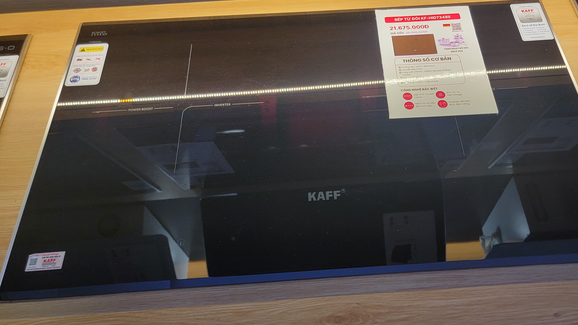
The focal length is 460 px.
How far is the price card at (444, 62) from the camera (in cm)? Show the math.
Opposite edges: (375, 10), (497, 112)
Physical span ≈ 23.4 cm
Span in the image = sqrt((497 - 375)^2 + (112 - 10)^2) = 159 px
Depth = focal length * physical span / span in the image = 460 * 23.4 / 159 = 67.7 cm
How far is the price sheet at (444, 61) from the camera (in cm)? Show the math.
Opposite edges: (375, 11), (498, 111)
Physical span ≈ 23.5 cm
Span in the image = sqrt((498 - 375)^2 + (111 - 11)^2) = 159 px
Depth = focal length * physical span / span in the image = 460 * 23.5 / 159 = 68.0 cm
